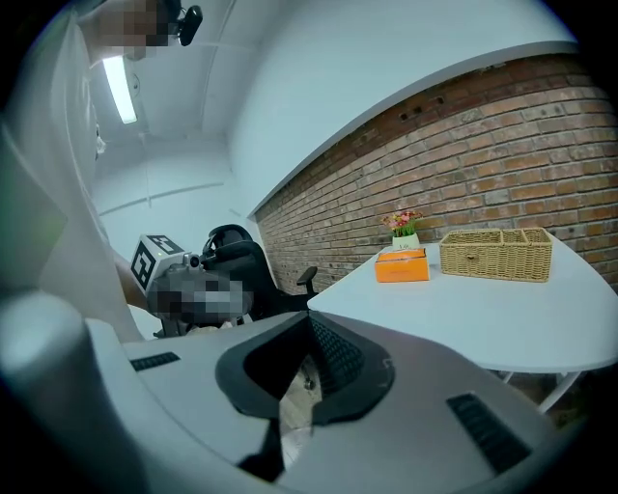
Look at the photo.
When you look at this picture and think about how far things are from the camera, which would you say is nearer, pixel 332,260 or the packet at pixel 403,265?
The packet at pixel 403,265.
Does pixel 348,215 lie beyond 40 cm of the camera? True or false?
True.
Distance of pixel 243,311 from the lens?
16.6 cm.
